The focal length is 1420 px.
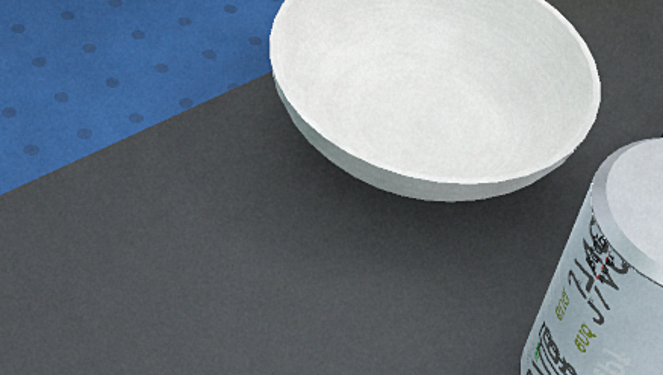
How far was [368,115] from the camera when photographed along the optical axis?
643 mm

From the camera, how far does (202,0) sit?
687 mm

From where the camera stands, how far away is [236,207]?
0.60 metres

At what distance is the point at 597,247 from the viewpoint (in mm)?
478

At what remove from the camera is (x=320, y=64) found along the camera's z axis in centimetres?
64.9
